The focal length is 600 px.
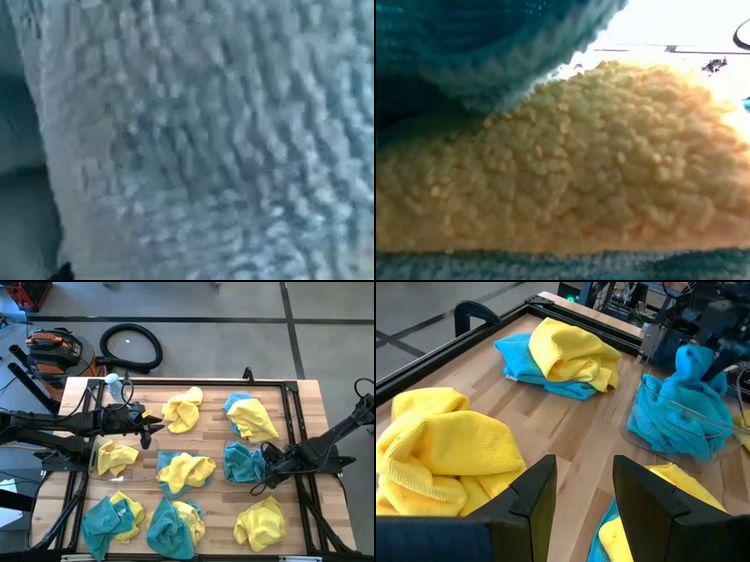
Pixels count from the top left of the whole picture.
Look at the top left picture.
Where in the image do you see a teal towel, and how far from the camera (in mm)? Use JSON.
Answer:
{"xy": [257, 148], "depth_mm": 61}

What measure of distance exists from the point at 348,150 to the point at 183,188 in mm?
17

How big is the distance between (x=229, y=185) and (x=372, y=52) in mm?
19

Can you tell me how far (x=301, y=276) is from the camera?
6.3 centimetres

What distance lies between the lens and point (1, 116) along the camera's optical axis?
105 mm

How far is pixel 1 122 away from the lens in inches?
4.16

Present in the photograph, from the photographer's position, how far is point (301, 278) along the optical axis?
63mm

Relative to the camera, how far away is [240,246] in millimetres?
63

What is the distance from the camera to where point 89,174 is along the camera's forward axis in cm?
6.5

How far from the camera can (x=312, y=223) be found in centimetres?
6.3

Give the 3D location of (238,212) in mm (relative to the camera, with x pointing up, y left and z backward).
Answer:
(-8, -5, -63)

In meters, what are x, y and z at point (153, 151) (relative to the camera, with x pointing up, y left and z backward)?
(-0.001, 0.004, -0.063)

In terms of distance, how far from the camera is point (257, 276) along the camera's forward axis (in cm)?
6.3
